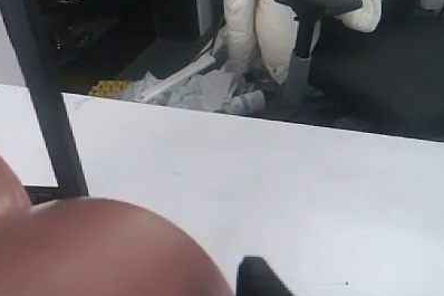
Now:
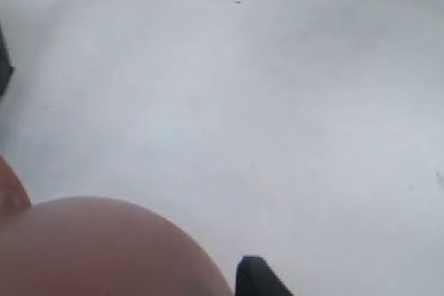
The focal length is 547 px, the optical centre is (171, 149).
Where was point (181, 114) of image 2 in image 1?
out of view
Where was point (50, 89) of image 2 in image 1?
out of view
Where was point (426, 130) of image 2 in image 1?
out of view
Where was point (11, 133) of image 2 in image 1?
out of view
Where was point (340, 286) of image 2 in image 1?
out of view
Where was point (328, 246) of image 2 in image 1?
out of view
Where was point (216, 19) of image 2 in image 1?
out of view
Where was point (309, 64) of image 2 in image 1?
out of view
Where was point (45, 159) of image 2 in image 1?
out of view
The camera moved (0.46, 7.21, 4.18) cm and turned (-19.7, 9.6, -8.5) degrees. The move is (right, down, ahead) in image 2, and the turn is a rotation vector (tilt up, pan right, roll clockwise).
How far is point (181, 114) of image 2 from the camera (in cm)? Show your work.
Same point in image 1: out of view, so can't triangulate
Depth ≈ 34.1 cm
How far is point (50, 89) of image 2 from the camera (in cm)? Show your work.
Same point in image 1: out of view, so can't triangulate
Depth ≈ 34.5 cm
